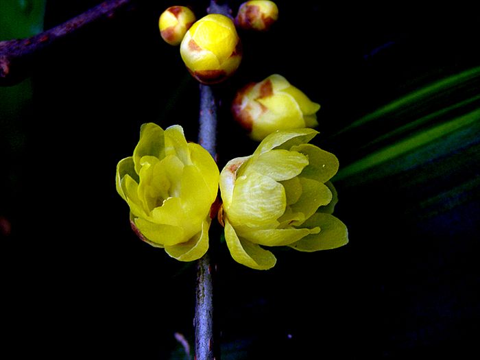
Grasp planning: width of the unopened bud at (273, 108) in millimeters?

It's about 12 mm across.

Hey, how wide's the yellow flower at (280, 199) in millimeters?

Close to 26 mm.

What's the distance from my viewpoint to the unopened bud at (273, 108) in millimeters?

Roughly 158 mm.

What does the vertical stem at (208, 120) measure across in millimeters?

Just about 4 mm.

